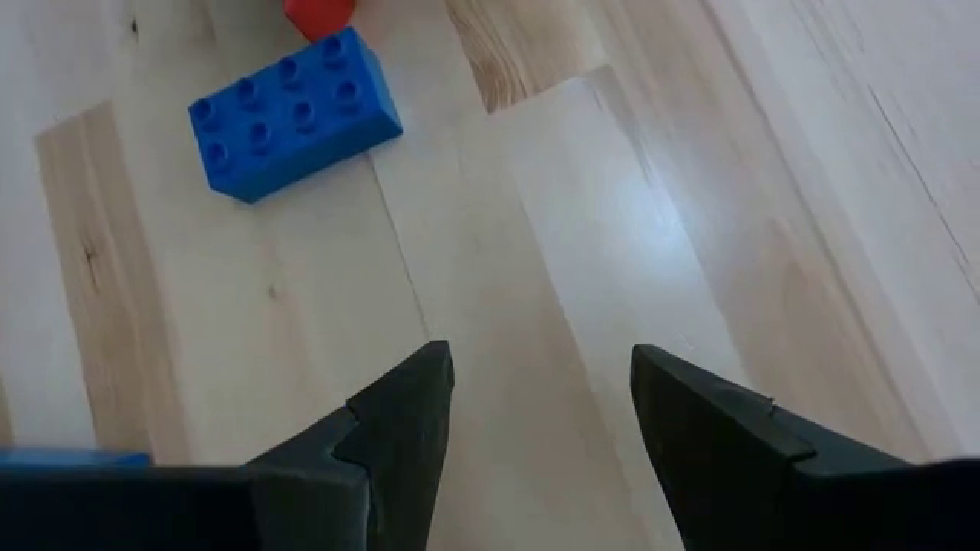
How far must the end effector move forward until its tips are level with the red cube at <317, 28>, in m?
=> I'd say 0.098 metres.
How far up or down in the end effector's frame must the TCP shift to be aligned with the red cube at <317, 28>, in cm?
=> Go 7.7 centimetres up.
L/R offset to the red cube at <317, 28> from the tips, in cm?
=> 7.4 centimetres to the left, roughly.
